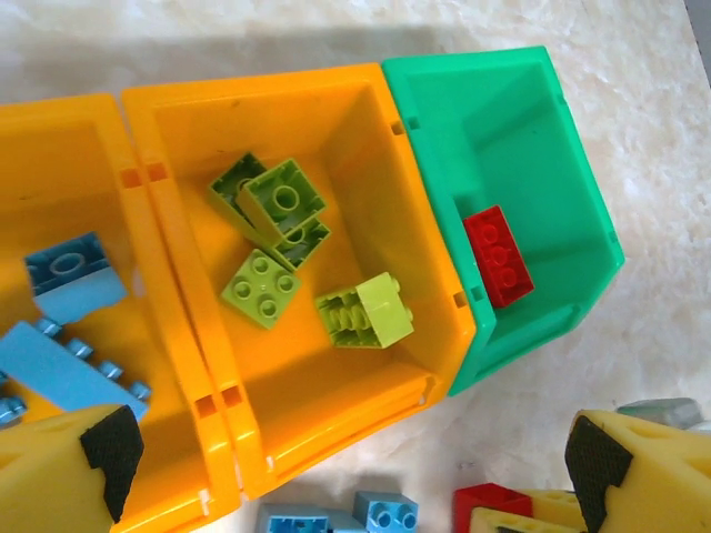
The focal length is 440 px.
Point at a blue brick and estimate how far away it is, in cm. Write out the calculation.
Location: (72, 277)
Edges: (57, 246), (88, 313)
Apparent size = sqrt((88 - 57)^2 + (313 - 246)^2) = 74 px
Actual size: about 3.5 cm
Distance from the camera = focal length * actual size / apparent size = 440 * 3.5 / 74 = 20.8 cm
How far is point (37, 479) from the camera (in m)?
0.07
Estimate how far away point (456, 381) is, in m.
0.24
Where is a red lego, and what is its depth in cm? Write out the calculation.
Location: (504, 272)
Edges: (478, 213), (515, 300)
Apparent size = sqrt((515 - 478)^2 + (300 - 213)^2) = 95 px
Actual size: about 6.3 cm
Distance from the camera = focal length * actual size / apparent size = 440 * 6.3 / 95 = 29.2 cm
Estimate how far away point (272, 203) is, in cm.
21.5
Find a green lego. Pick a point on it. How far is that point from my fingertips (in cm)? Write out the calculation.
Where the fingertips would meet: at (351, 429), depth: about 9.4 cm
Green lego: at (367, 315), depth: about 20.9 cm
Forward = object depth - fingertip depth = 20.9 - 9.4 = 11.5 cm
Right of the fingertips: about 0.8 cm
Down from the fingertips: about -1.2 cm
Straight-line distance = sqrt(forward^2 + right^2 + down^2) = sqrt(11.5^2 + 0.8^2 + (-1.2)^2) = 11.6 cm
